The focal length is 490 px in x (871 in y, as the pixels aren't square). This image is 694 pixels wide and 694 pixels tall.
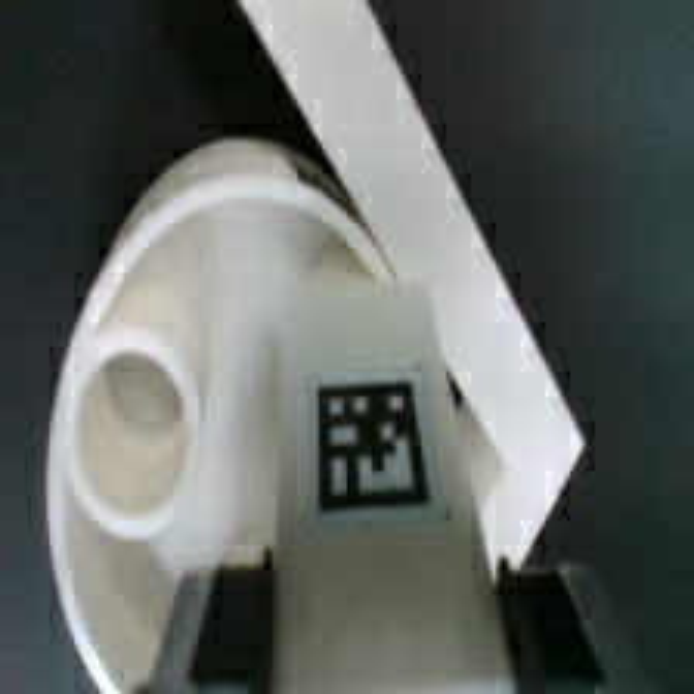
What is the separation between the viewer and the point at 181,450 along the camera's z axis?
0.14 meters

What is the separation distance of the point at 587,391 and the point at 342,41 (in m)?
0.13

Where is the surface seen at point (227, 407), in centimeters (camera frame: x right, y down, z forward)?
(-3.9, 1.2, 15.3)

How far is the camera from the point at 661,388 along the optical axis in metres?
0.20

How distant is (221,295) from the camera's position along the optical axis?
0.14 meters

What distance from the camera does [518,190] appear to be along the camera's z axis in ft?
0.55

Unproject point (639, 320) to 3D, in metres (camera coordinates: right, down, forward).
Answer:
(0.112, -0.005, 0.191)

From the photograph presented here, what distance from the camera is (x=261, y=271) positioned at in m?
0.15

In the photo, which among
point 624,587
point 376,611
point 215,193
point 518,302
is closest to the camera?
point 376,611

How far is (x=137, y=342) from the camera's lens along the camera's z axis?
125 mm

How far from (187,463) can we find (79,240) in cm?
4.8

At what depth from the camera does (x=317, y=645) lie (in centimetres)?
7.0

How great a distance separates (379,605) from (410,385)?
2.6cm

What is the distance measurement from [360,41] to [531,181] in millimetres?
80

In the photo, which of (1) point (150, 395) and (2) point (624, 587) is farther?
(2) point (624, 587)

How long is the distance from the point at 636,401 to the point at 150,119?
0.618ft

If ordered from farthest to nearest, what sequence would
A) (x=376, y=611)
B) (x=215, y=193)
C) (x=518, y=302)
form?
(x=518, y=302), (x=215, y=193), (x=376, y=611)

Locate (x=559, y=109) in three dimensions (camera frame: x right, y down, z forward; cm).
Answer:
(7.0, -4.4, 16.6)

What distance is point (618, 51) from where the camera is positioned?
167mm

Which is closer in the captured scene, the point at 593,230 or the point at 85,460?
the point at 85,460

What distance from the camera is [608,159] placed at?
174mm

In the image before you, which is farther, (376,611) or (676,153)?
(676,153)

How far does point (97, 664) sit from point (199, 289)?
0.06 m
